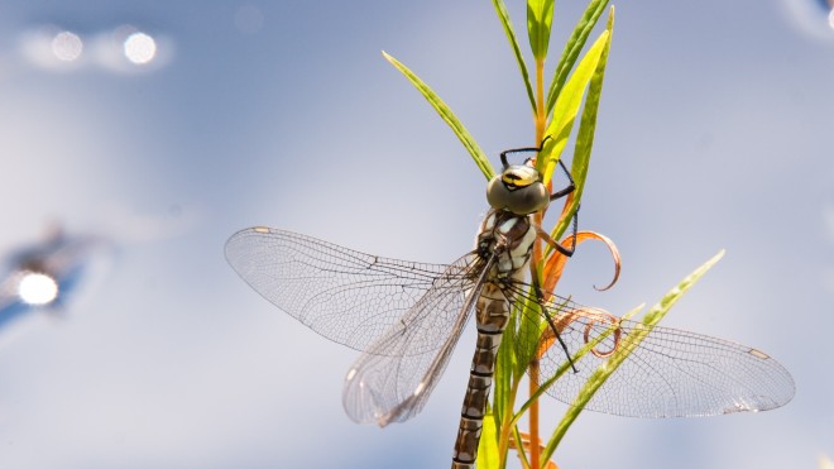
How much farther from the camera is the dragonfly seen at [488, 290] than the green leaf seen at [586, 133]? Use cm.
Answer: 3.2 cm
dist the dragonfly seen at [488, 290] to the green leaf seen at [586, 133]? Use cm.
Answer: 4.0 cm
Compute the norm of the vector from the curled brown leaf seen at [561, 259] to pixel [471, 271]. Use cm.
Answer: 3.1 cm
Distance from pixel [406, 324] to pixel [394, 325]? Use cm.
Answer: 0.2 cm
Estimate depth: pixel [406, 324]. Use cm.
Answer: 23.6 cm
Where along the depth axis is the curled brown leaf seen at [561, 259], counting from the camera? Use cm.
Answer: 20.7 cm
